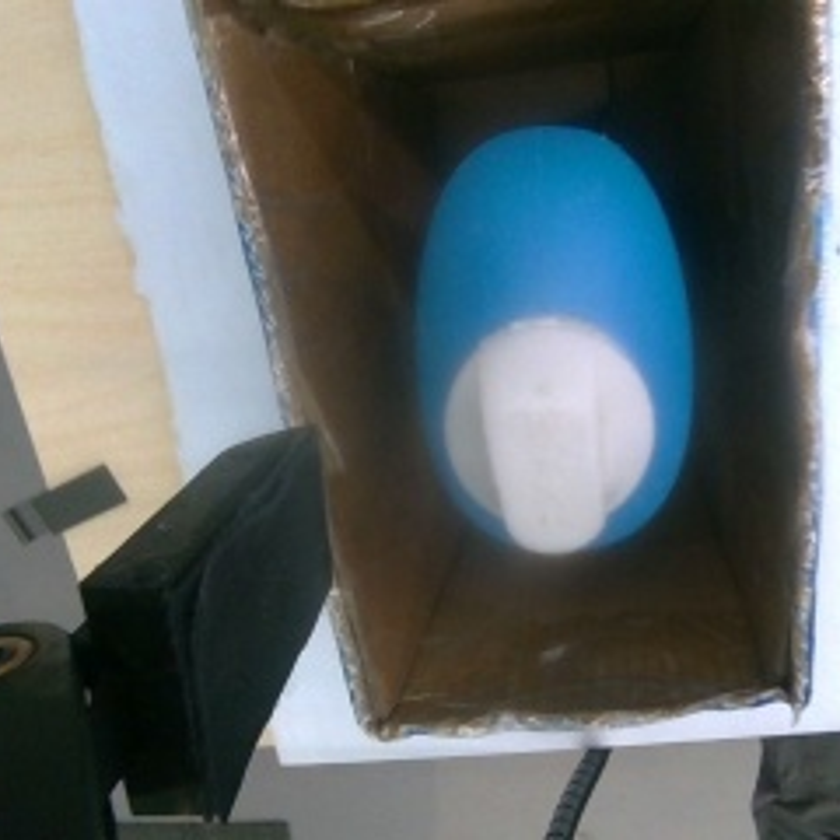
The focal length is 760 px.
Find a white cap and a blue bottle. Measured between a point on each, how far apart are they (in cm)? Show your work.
White cap: pixel (547, 435), depth ≈ 11.1 cm
Blue bottle: pixel (558, 358), depth ≈ 11.1 cm
Gap in the image plane ≈ 1.1 cm
Depth gap = 11.1 − 11.1 = 0.0 cm
Total distance = √(gap in the image plane² + depth gap²) = √(1.1² + 0.0²) = 1.1 cm
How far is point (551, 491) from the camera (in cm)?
11.4
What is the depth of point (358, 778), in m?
1.194
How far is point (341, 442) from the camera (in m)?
0.165
